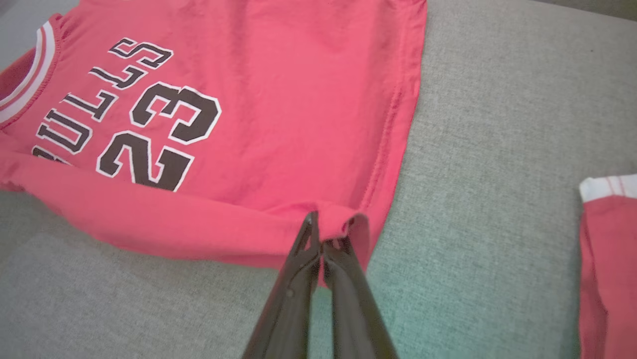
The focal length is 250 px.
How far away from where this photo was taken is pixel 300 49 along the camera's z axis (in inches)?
7.52

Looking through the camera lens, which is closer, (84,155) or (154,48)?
(84,155)

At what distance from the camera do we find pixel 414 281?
0.133m

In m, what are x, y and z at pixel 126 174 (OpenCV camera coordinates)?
(-0.143, -0.019, 0.178)

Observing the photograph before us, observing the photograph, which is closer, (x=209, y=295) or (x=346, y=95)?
(x=209, y=295)

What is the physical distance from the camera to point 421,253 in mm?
137

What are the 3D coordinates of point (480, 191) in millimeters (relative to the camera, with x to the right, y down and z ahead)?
(95, -5, 142)

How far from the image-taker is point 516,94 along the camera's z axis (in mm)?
161

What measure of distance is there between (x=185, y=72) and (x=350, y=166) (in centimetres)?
16.1

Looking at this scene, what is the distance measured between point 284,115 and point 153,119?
0.105 m

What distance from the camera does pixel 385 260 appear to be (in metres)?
0.138

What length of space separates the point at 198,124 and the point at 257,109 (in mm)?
45

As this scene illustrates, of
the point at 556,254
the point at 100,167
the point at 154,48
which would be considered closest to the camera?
the point at 556,254

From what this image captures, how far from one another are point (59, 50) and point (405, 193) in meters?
0.374

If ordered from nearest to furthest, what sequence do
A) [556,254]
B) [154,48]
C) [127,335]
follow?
[556,254], [127,335], [154,48]

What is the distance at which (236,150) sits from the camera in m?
0.168

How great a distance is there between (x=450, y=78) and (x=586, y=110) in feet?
0.297

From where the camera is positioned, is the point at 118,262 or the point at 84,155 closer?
the point at 118,262

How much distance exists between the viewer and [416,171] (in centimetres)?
15.0

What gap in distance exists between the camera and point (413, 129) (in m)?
0.159

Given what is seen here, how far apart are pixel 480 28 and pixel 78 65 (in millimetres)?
362

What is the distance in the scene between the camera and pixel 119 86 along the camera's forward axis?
20.5cm

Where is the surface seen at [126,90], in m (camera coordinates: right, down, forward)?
(-0.163, -0.092, 0.202)
